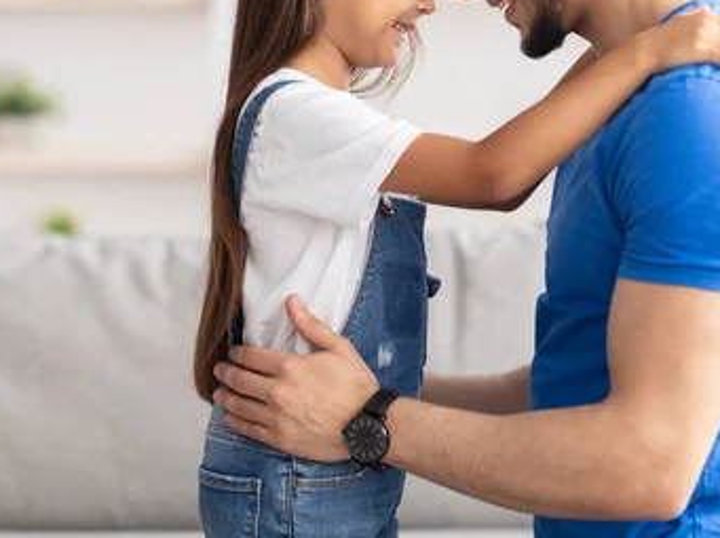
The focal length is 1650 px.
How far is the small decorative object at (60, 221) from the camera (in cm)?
526.6
